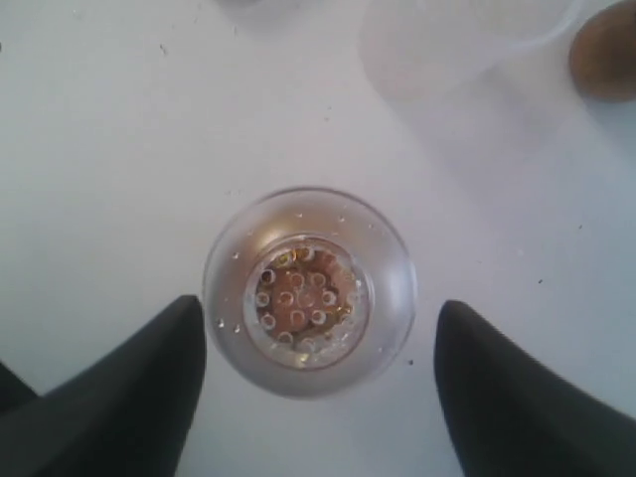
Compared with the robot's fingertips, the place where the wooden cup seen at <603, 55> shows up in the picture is higher.
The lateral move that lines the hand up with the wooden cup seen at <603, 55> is 21 cm right.
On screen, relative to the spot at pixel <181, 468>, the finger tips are higher.
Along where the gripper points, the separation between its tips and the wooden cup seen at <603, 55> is 27 cm.
